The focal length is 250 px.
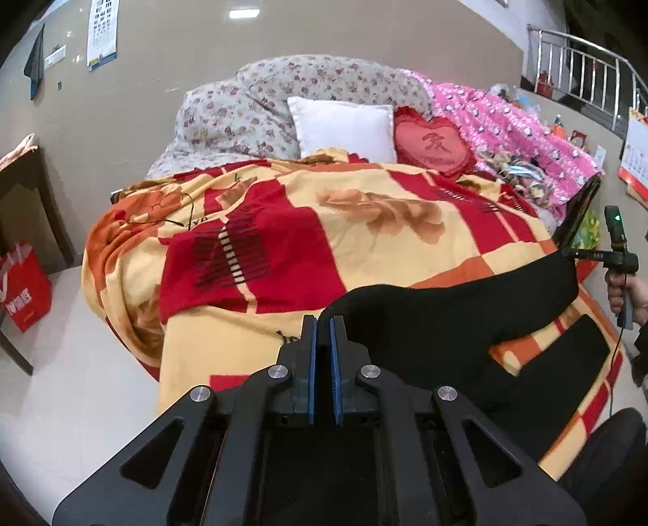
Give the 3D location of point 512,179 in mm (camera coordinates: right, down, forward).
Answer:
(803, -355, 769)

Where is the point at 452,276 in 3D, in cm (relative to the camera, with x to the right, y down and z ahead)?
(18.9, 1.7, 32.2)

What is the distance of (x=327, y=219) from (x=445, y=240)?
0.19 metres

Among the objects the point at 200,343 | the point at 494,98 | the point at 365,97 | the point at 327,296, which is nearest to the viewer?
the point at 200,343

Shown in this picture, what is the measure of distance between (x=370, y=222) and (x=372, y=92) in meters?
0.81

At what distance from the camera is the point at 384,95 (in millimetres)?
839

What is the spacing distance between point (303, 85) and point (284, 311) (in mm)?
847

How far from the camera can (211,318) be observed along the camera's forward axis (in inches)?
10.19

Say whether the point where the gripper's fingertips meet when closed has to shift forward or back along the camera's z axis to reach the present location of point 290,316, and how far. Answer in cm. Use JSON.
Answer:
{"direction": "forward", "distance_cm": 13.6}

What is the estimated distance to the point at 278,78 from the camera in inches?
27.90

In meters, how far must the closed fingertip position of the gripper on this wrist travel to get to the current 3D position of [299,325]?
0.13

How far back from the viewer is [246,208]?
1.074 feet

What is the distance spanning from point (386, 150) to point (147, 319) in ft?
2.90

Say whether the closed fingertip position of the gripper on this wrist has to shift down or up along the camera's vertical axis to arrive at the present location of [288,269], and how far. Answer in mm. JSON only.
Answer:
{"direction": "up", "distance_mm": 28}

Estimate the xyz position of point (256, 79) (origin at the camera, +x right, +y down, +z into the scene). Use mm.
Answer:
(-232, -666, 694)

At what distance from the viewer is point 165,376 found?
0.20 metres

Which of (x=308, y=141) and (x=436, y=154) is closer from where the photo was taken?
(x=308, y=141)

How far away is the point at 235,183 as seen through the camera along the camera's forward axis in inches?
19.95

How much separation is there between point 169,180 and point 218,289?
1.326ft

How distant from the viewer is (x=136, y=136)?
2.626ft

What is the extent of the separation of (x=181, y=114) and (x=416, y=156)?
0.90 metres

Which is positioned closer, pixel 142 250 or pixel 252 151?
pixel 142 250

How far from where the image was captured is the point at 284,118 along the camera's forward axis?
763mm

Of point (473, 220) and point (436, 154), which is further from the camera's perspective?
point (436, 154)

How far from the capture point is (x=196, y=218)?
392 mm

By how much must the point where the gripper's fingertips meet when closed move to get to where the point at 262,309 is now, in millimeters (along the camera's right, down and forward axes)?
(-66, 17, 145)

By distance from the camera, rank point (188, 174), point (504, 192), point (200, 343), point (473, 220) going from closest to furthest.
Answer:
point (200, 343) < point (473, 220) < point (188, 174) < point (504, 192)
